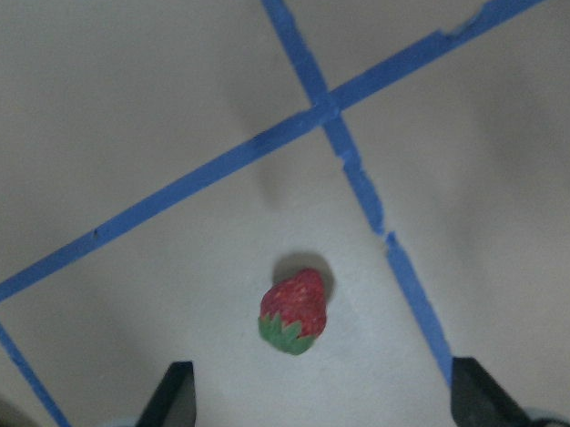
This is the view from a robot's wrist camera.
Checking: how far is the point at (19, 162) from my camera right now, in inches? About 8.7 in.
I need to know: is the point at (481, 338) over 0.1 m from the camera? Yes.
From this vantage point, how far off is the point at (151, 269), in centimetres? About 22.4 cm.
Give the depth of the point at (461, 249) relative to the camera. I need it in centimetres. About 19.0 cm.
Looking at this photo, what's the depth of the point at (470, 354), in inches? About 8.0 in.
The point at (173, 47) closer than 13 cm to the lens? No.
